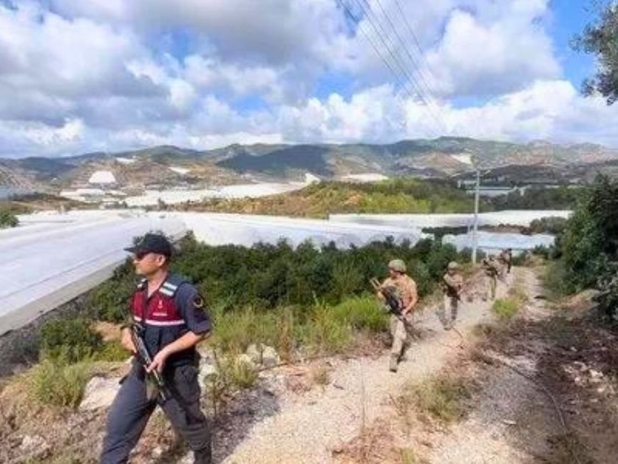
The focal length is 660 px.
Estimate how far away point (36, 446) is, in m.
5.875
